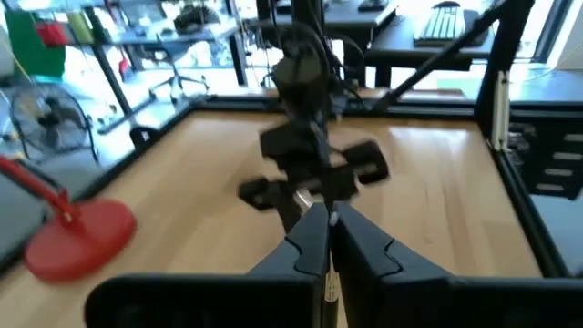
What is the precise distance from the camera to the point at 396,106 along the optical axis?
0.728 meters

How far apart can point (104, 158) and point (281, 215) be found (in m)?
2.727

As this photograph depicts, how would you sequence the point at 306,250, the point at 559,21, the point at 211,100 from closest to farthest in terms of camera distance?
the point at 306,250 < the point at 211,100 < the point at 559,21

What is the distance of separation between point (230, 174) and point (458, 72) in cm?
76.9

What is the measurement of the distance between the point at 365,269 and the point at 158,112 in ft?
11.501

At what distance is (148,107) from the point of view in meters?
3.326

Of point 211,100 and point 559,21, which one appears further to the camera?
point 559,21

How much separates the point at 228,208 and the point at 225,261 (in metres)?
0.111

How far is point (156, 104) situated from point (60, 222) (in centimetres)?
326.7

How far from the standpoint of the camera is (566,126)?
1.942ft

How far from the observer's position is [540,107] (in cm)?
61.7

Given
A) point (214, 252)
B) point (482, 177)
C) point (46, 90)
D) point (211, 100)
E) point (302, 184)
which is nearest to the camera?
point (302, 184)

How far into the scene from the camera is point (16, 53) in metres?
3.606

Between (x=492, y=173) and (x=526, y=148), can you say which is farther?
(x=526, y=148)

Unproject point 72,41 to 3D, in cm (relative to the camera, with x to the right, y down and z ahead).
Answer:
(-177.6, -100.3, 233.4)

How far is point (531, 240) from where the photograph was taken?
396 mm

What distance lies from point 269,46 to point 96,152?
2.263 m

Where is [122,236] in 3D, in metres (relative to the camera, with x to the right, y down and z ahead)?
(-0.268, 0.109, 0.457)

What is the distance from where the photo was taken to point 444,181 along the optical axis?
20.11 inches

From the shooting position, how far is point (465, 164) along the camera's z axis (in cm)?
54.6

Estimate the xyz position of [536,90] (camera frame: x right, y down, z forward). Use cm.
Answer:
(208.8, -65.5, 250.8)

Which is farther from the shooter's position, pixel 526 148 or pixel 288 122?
pixel 526 148

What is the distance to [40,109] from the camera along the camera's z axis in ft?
7.988
